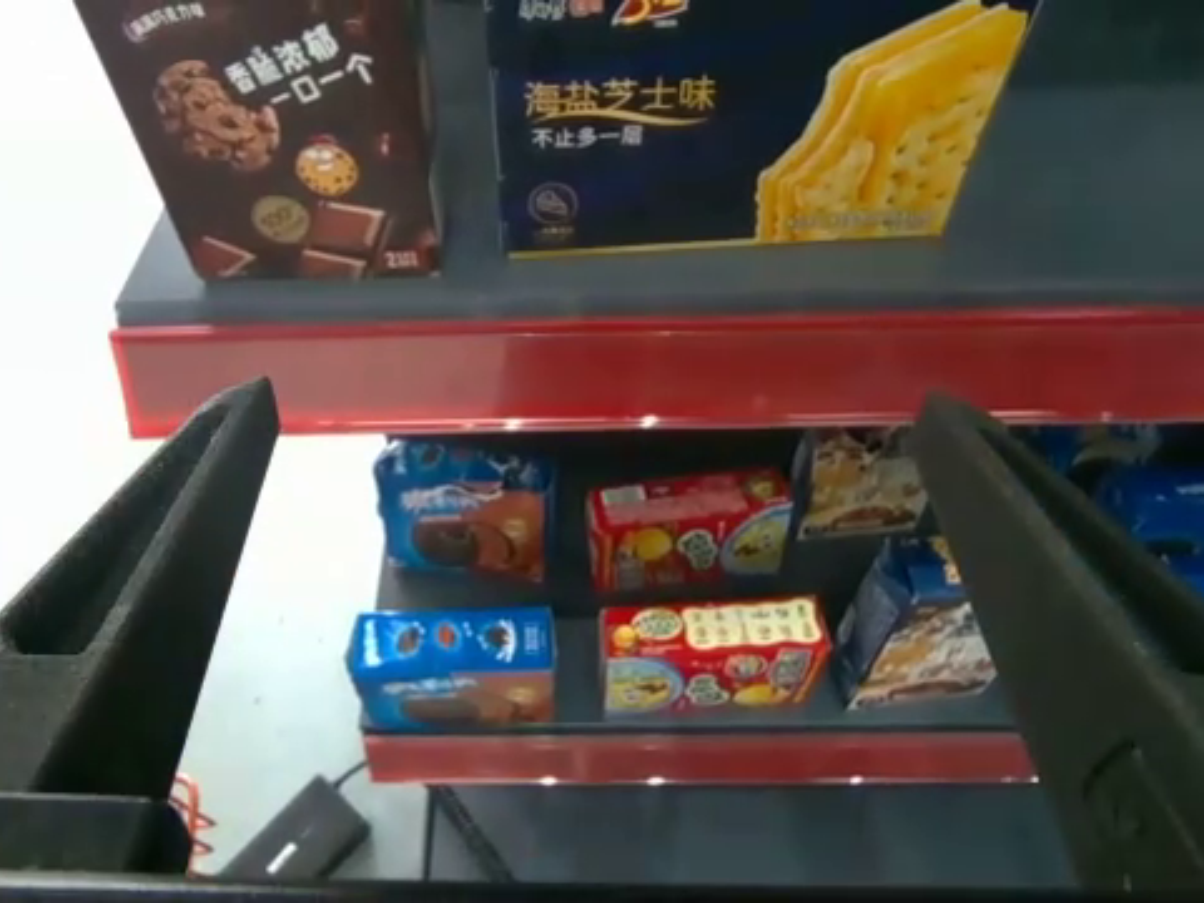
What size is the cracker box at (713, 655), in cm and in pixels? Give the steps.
True span ~ 14.5 cm
Opposite edges: (605, 662), (828, 649)
Span in pixels = sqrt((828 - 605)**2 + (662 - 649)**2) = 223 px
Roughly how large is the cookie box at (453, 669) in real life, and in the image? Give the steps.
True span ~ 13.1 cm
Opposite edges: (349, 669), (553, 669)
Span in pixels = 553 - 349 = 204 px
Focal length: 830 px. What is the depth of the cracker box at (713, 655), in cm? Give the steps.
Depth = focal length * true span / span in pixels = 830 * 14.5 / 223 = 54.0 cm
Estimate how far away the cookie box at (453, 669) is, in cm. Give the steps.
Depth = focal length * true span / span in pixels = 830 * 13.1 / 204 = 53.3 cm
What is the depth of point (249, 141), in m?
0.244
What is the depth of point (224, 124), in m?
0.239
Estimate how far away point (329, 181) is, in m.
0.255
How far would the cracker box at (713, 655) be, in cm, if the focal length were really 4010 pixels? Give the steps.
Depth = focal length * true span / span in pixels = 4010 * 14.5 / 223 = 260.7 cm
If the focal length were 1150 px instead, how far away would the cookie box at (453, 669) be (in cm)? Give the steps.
Depth = focal length * true span / span in pixels = 1150 * 13.1 / 204 = 73.8 cm
